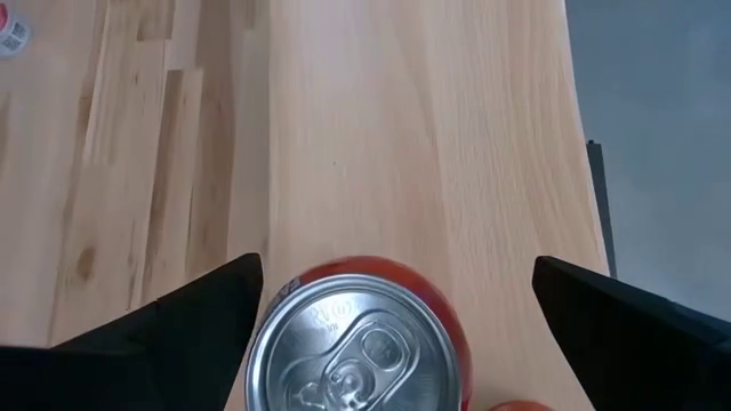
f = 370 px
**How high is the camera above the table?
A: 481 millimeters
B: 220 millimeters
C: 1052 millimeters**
B

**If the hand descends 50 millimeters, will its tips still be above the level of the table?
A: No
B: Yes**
B

